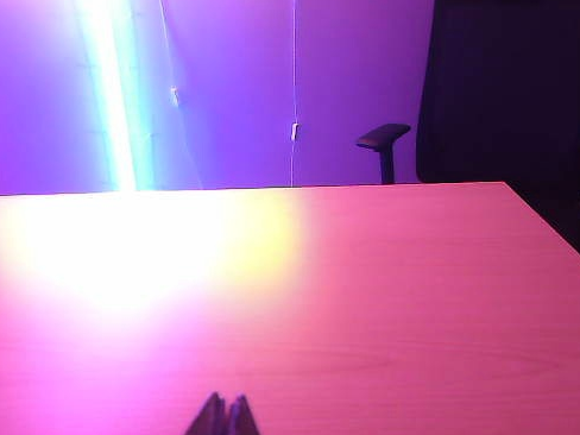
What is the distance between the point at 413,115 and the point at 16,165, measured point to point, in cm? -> 141.2 cm
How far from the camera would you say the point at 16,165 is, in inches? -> 75.9 in
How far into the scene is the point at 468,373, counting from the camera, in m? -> 0.379 m
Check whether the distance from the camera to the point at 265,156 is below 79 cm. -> no
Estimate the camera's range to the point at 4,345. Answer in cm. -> 42.8 cm
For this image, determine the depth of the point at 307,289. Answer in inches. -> 19.4 in
